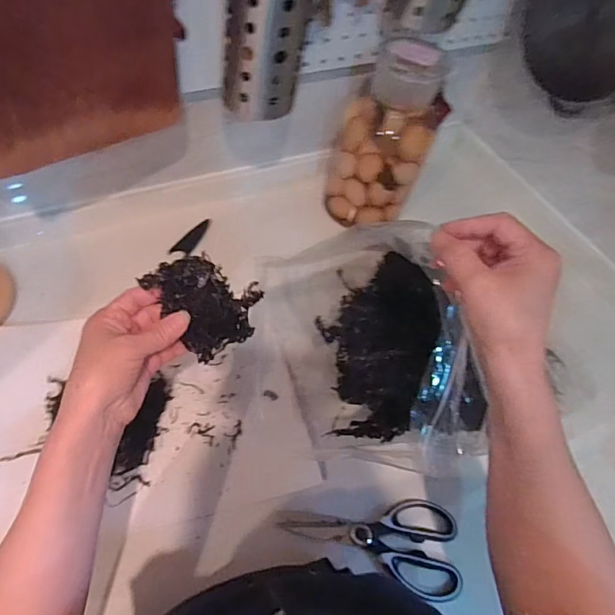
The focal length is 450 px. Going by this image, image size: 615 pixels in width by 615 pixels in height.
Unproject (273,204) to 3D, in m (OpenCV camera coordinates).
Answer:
(-0.065, -0.178, 0.780)

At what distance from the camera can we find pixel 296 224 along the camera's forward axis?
0.792m

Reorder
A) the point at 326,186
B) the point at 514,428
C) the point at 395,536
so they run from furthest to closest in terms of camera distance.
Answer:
the point at 326,186
the point at 395,536
the point at 514,428

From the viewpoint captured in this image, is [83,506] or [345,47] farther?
[345,47]

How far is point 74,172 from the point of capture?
647 mm

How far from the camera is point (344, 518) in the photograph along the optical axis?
516 mm

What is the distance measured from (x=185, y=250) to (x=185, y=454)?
1.113 feet

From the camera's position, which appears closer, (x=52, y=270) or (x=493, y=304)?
(x=493, y=304)

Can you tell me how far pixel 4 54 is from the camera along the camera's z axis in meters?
0.395

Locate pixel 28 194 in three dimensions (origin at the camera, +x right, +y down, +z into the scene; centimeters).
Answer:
(-41.9, -16.9, 62.9)

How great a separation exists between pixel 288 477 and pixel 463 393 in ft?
0.805

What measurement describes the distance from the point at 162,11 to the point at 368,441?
500mm

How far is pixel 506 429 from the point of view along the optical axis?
1.130 feet

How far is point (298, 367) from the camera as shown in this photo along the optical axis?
25.10 inches

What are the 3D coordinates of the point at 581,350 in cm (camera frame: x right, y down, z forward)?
(48.0, 7.6, 88.2)

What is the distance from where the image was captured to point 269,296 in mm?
641

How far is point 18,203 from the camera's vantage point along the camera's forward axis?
24.70 inches

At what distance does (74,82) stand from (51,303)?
1.032ft

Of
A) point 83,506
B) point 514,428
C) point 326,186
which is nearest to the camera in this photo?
point 83,506

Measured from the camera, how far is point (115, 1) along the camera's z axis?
431 millimetres

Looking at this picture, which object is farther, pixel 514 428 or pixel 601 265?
pixel 601 265

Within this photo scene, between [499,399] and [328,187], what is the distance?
0.527m

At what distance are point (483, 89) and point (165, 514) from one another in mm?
934
